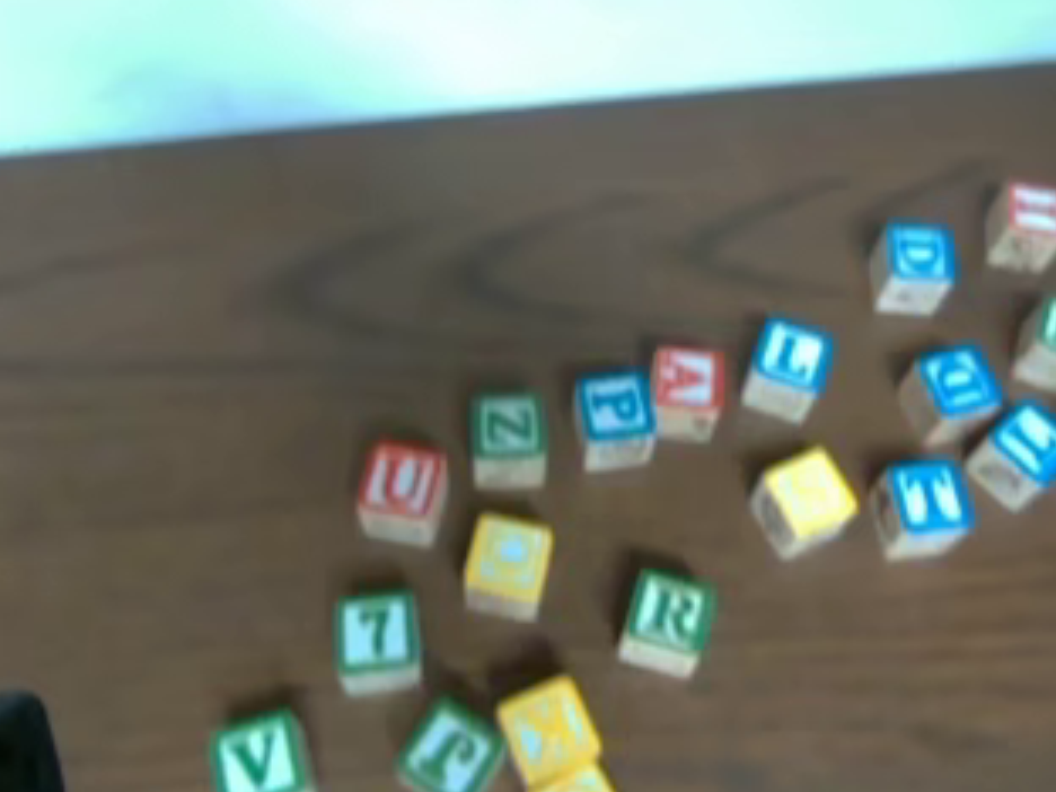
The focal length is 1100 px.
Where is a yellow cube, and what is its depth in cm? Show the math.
Pixel: (550, 726)
Edges: (531, 691), (564, 769)
Apparent size = √((564 − 531)² + (769 − 691)²) = 85 px
Actual size ≈ 3.0 cm
Distance = focal length × actual size / apparent size = 1100 × 3.0 / 85 = 38.8 cm
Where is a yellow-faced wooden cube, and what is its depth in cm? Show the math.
Pixel: (512, 546)
Edges: (497, 615), (516, 519)
Apparent size = √((516 − 497)² + (615 − 519)²) = 98 px
Actual size ≈ 3.8 cm
Distance = focal length × actual size / apparent size = 1100 × 3.8 / 98 = 42.7 cm
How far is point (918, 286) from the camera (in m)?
0.517
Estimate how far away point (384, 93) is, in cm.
56.1
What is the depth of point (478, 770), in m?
0.396
